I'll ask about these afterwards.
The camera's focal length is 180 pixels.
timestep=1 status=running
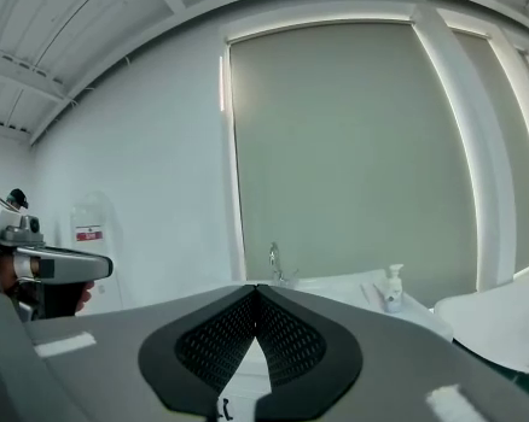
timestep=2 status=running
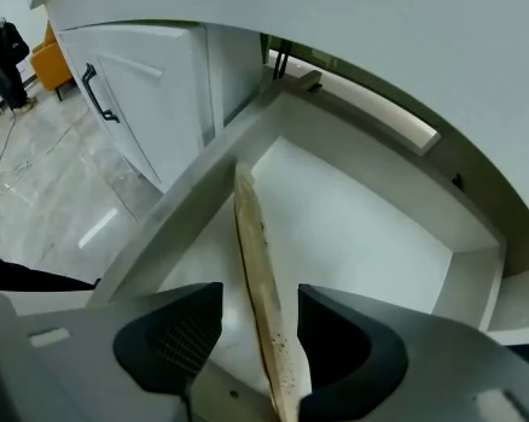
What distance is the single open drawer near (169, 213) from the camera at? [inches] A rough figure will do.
The z-distance from the camera to the single open drawer near (169, 213) is 4 inches.

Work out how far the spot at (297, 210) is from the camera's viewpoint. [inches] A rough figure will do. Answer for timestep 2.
Relative to the camera, the spot at (297, 210) sits at a depth of 6 inches.

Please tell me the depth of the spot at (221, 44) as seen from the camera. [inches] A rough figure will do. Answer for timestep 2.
Relative to the camera, the spot at (221, 44) sits at a depth of 3 inches.

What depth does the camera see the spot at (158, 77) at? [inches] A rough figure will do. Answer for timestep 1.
The image puts the spot at (158, 77) at a depth of 43 inches.

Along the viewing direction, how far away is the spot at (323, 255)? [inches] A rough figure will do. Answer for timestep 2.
Relative to the camera, the spot at (323, 255) sits at a depth of 6 inches.

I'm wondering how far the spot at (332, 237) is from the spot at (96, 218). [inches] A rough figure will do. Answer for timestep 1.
The distance separating the spot at (96, 218) and the spot at (332, 237) is roughly 64 inches.

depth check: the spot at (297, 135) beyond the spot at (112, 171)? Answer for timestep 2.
No.

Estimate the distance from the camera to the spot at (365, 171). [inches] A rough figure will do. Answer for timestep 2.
The range from the camera to the spot at (365, 171) is 6 inches.

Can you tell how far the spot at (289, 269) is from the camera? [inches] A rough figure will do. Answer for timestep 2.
Along the camera's viewing axis, the spot at (289, 269) is 6 inches out.

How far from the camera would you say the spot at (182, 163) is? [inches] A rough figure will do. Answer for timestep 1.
Looking through the camera, the spot at (182, 163) is about 40 inches away.

